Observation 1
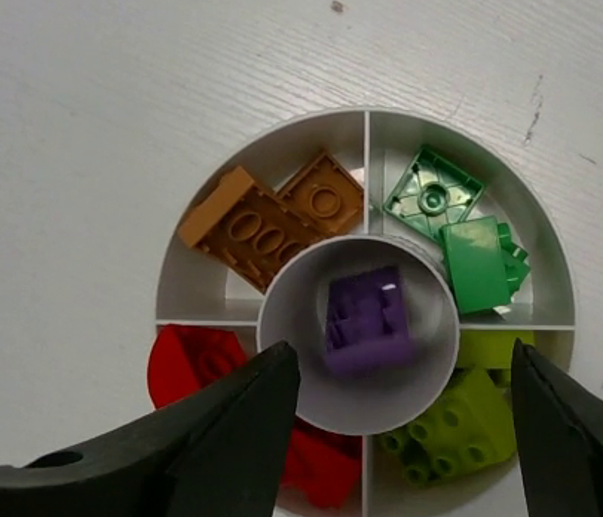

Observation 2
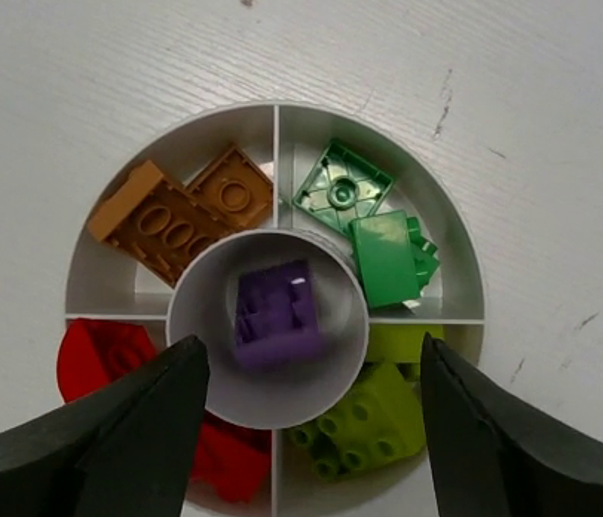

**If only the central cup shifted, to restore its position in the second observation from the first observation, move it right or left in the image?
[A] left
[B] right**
[A] left

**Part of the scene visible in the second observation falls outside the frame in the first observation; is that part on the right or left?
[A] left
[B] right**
[B] right

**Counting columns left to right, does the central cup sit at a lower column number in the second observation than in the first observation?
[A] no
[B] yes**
[B] yes

